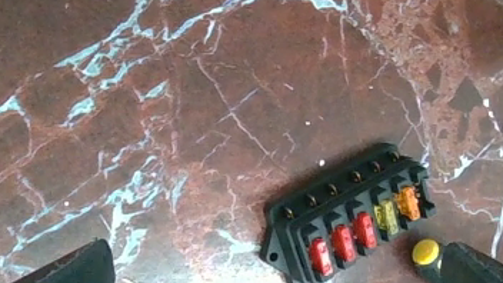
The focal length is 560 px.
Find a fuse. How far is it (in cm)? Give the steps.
Position in the image: (320, 256)
Endpoints: (315, 238), (325, 276)
Apparent size = √((325 − 315)² + (276 − 238)²) = 39 px
Physical size ≈ 2.0 cm
Depth = focal length × physical size ÷ apparent size = 560 × 2.0 ÷ 39 = 28.7 cm
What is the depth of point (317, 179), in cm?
31.7
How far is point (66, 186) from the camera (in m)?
0.249
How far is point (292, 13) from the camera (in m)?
0.295
